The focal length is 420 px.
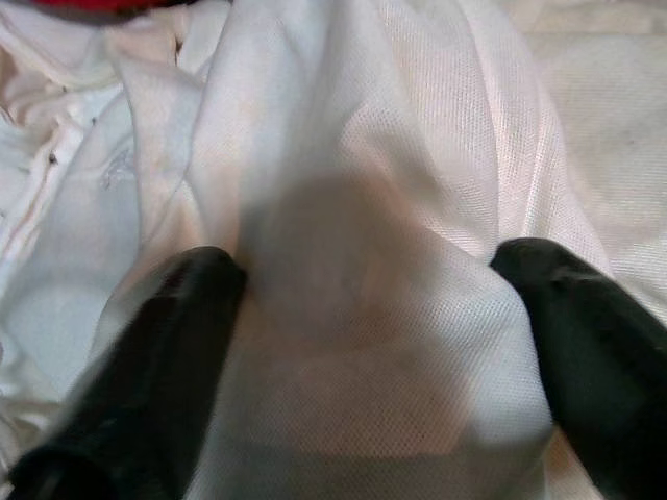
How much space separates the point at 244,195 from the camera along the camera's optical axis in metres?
0.106

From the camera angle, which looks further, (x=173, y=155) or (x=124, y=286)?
(x=173, y=155)

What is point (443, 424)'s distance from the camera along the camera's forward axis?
0.068 meters

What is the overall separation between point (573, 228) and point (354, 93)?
0.203ft

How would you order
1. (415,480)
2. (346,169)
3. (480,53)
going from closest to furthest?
(415,480)
(346,169)
(480,53)

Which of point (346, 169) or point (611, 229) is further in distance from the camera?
point (611, 229)

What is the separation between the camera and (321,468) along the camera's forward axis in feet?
0.223

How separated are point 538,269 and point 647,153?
6.3cm

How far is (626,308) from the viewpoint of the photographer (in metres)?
0.067

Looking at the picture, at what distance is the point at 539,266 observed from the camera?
81 mm

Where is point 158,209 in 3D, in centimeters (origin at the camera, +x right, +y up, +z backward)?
(-5.0, 1.0, -12.1)

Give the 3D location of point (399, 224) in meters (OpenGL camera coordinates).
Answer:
(0.012, 0.004, -0.081)

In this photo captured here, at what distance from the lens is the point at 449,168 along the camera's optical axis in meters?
0.088

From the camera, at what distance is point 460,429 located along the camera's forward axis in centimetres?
6.8

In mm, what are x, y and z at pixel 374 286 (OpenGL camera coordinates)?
(8, -8, -80)

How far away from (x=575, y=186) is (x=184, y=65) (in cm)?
12.8

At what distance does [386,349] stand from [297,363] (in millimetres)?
17

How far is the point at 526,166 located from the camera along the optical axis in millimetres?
105

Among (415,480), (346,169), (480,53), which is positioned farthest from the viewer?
(480,53)

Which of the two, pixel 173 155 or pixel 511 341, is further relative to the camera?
pixel 173 155

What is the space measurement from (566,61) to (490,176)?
0.061m

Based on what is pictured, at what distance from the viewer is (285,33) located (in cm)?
11.4
